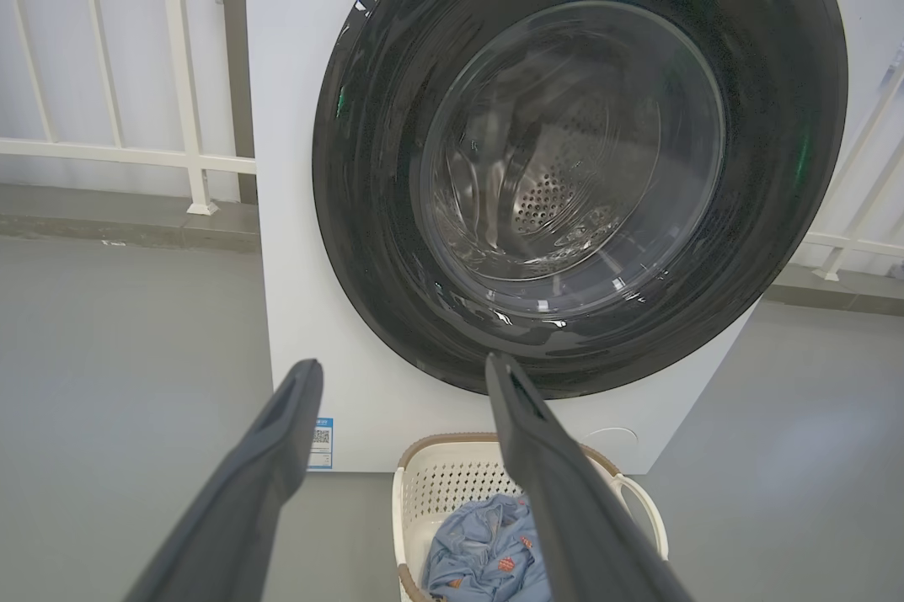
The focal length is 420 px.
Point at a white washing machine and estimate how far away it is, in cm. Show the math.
Location: (546, 162)
Endpoints: (261, 237), (801, 237)
Apparent size = 801 - 261 = 540 px
Real size ≈ 52.1 cm
Distance = focal length × real size / apparent size = 420 × 52.1 / 540 = 40.5 cm
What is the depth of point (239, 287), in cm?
102.0
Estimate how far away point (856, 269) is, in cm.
146.1
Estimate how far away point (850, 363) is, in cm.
106.8
